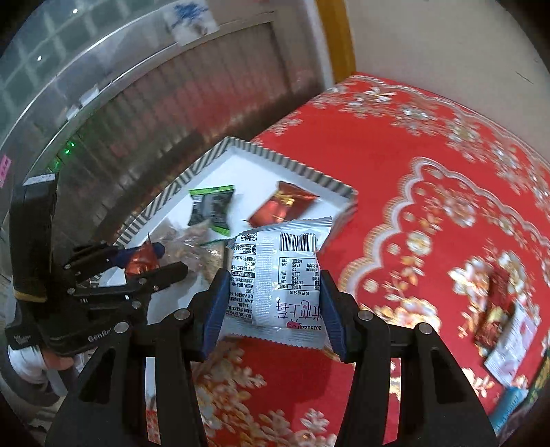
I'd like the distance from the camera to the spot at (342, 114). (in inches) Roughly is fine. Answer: 13 in.
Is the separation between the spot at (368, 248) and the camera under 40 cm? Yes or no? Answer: Yes.
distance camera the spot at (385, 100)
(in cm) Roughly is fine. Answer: 34 cm.
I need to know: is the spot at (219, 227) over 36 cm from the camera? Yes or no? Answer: No.
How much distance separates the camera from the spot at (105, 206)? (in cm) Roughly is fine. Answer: 27 cm.
